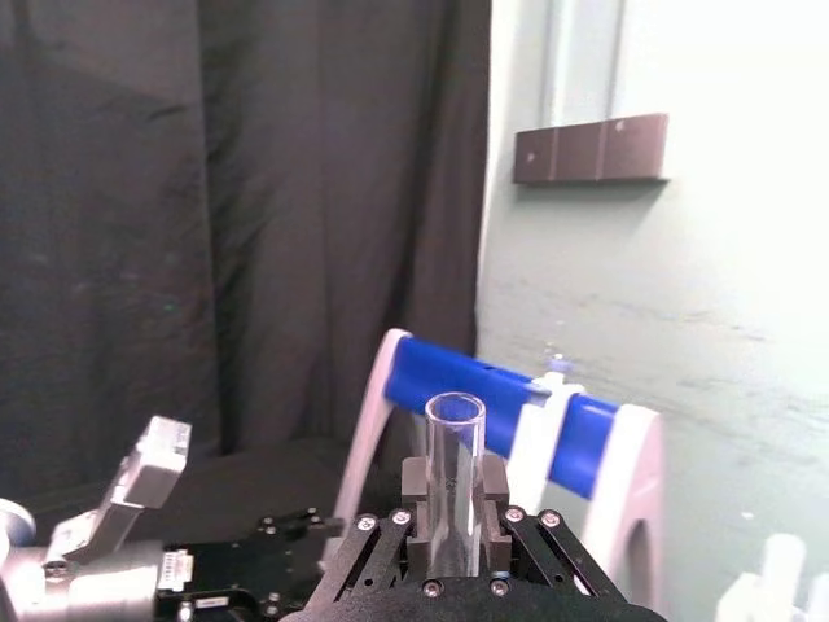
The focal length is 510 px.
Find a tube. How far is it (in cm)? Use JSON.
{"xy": [464, 452], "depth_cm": 13.4}
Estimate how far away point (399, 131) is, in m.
0.88
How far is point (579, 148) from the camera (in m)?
0.79
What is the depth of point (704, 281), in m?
0.69
